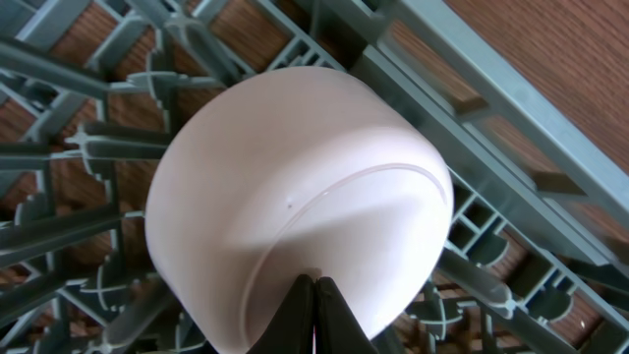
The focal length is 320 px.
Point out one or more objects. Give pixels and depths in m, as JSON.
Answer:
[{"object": "small pale pink round dish", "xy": [294, 197], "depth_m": 0.087}]

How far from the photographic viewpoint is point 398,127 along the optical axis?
0.331 ft

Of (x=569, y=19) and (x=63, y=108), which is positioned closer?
(x=63, y=108)

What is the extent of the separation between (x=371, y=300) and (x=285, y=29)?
158mm

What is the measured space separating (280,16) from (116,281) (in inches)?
7.04

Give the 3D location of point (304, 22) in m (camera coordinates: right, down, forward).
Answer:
(-0.007, -0.097, 0.198)

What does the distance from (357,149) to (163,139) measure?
11.0 centimetres

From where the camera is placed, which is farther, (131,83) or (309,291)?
(131,83)

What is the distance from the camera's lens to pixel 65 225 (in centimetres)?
13.8

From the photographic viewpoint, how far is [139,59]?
190 mm

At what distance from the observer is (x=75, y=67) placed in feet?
0.536

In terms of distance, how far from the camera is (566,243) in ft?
0.528

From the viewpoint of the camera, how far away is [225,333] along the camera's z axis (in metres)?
0.095

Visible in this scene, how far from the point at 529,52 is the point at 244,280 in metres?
0.238

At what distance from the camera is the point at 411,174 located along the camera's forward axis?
0.102 meters

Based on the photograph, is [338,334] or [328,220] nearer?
[338,334]

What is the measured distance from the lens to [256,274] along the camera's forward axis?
88 millimetres

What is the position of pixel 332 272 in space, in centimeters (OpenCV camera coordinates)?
(0.5, 3.0, 10.1)
